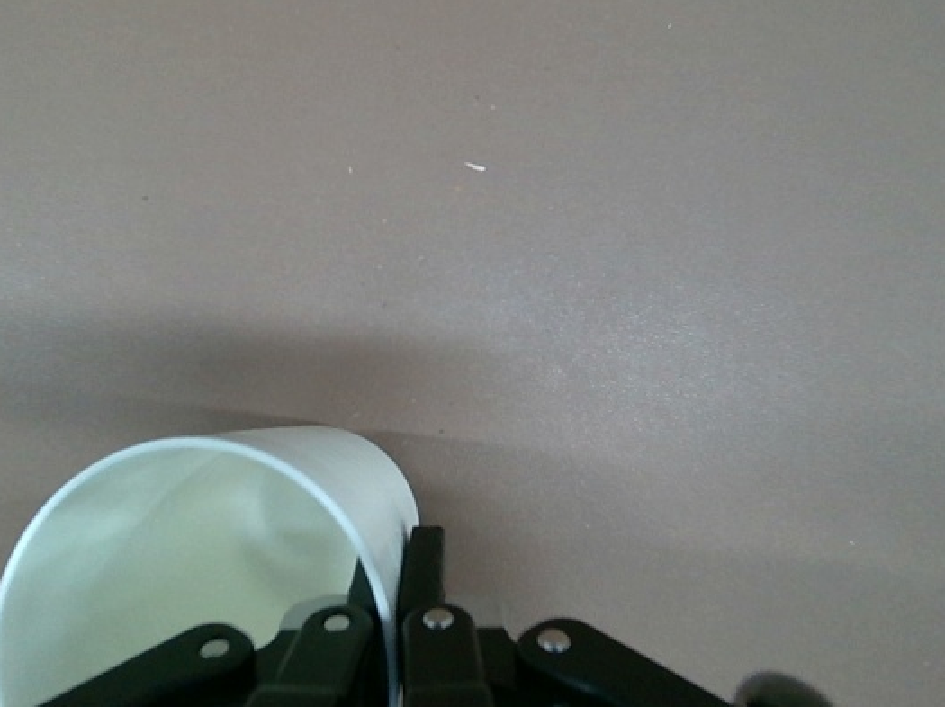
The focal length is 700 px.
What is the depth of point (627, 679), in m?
0.099
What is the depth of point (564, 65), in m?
0.221
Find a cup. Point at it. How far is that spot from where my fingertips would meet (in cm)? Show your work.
Where the fingertips would meet: at (403, 562), depth: about 16.4 cm
Cup: at (179, 535), depth: about 18.5 cm
Ahead = object depth - fingertip depth = 18.5 - 16.4 = 2.1 cm
Right of the fingertips: about -6.1 cm
Down from the fingertips: about 0.1 cm
Total distance = sqrt(ahead^2 + right^2 + down^2) = sqrt(2.1^2 + (-6.1)^2 + 0.1^2) = 6.5 cm
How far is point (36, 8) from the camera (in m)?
0.220
